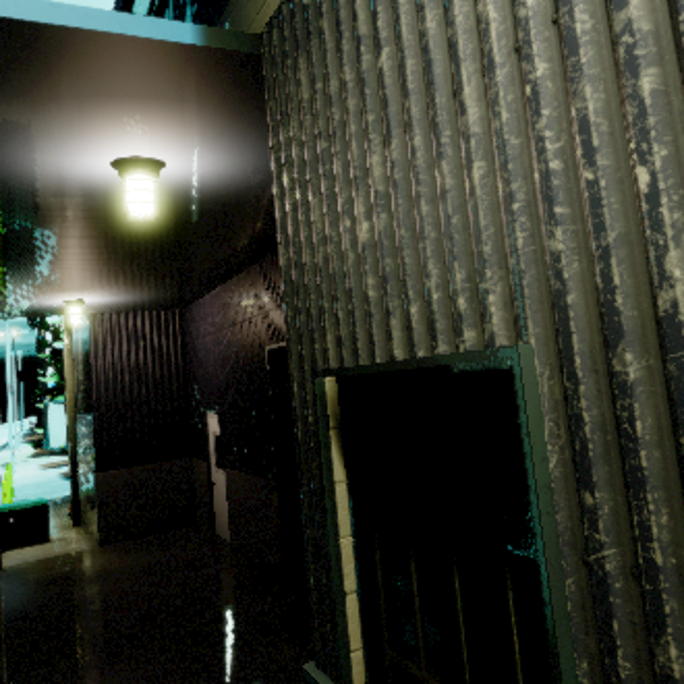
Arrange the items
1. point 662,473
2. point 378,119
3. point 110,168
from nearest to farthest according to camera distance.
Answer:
point 662,473, point 378,119, point 110,168

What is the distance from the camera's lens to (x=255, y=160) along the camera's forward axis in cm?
567

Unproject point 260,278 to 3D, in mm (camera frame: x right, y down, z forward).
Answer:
(-1244, -1047, 10616)

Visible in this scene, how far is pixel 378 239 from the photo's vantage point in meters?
2.63

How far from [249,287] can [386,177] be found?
28.8 ft

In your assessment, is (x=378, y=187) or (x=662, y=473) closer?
(x=662, y=473)

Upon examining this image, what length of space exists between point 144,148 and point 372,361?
10.9 ft

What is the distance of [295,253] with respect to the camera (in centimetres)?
349

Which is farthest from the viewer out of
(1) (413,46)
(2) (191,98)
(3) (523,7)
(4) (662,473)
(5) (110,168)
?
(5) (110,168)

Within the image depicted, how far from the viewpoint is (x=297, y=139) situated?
3.35 meters

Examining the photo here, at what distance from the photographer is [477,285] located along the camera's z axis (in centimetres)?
205

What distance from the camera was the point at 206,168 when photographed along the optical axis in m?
5.80

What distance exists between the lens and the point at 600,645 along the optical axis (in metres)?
1.71

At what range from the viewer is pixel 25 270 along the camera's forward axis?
9.64 meters

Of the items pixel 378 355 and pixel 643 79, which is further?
pixel 378 355

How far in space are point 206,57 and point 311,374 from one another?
6.46 ft

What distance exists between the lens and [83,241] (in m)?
8.18

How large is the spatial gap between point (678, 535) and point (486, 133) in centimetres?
122

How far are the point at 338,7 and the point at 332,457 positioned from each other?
6.71ft

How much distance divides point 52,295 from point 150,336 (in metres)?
3.72

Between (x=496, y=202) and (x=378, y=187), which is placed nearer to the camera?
(x=496, y=202)

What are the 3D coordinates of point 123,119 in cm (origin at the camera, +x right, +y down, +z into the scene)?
(-147, -154, 460)

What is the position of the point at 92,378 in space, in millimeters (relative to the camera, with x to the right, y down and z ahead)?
(-5275, 677, 15149)
